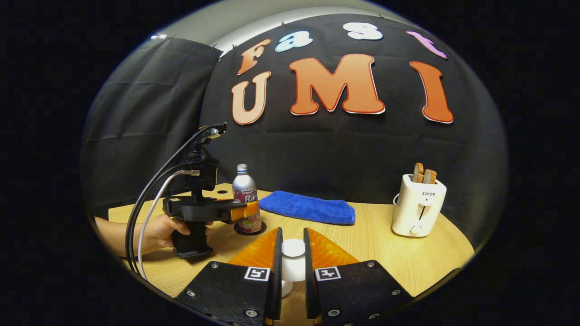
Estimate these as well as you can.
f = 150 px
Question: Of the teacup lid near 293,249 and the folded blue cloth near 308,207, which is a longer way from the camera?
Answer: The folded blue cloth.

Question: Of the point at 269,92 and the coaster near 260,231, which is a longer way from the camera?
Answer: The point at 269,92.

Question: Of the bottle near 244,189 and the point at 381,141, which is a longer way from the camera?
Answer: The point at 381,141.

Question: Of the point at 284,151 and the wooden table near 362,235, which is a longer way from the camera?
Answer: The point at 284,151.

